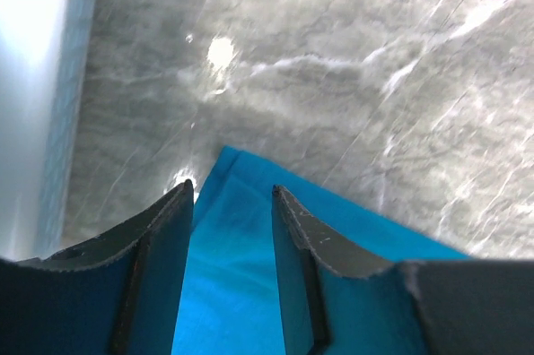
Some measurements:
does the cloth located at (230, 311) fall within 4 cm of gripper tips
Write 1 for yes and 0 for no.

0

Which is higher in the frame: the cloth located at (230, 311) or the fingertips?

the fingertips

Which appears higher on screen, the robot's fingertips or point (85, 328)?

the robot's fingertips

